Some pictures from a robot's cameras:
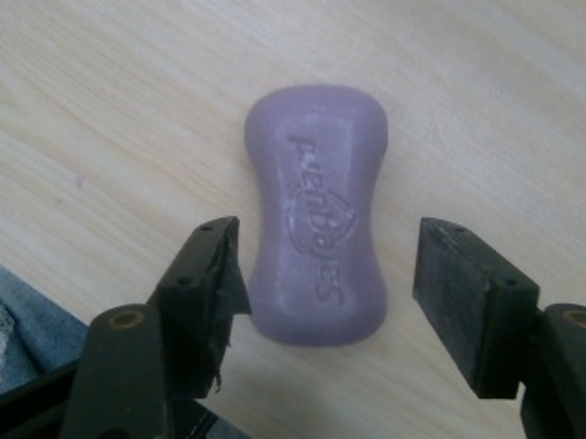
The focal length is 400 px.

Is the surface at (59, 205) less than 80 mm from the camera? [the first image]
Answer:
no
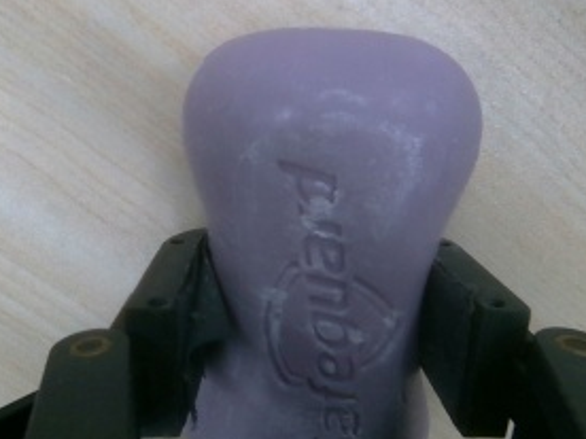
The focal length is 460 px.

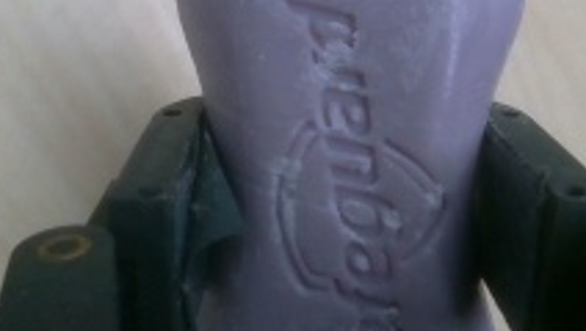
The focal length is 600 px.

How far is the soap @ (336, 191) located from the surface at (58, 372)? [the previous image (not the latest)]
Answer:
45 mm
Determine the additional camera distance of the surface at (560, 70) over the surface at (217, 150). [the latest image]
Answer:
137 mm
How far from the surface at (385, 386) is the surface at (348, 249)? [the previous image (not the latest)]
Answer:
25 mm
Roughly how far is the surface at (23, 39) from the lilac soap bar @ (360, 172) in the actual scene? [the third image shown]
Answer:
103 mm
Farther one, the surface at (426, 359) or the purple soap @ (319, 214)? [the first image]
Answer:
the surface at (426, 359)
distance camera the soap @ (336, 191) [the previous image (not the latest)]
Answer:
67 mm
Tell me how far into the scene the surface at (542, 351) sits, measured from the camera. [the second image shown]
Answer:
65 mm
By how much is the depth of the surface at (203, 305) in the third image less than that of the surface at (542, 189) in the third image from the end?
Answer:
79 mm
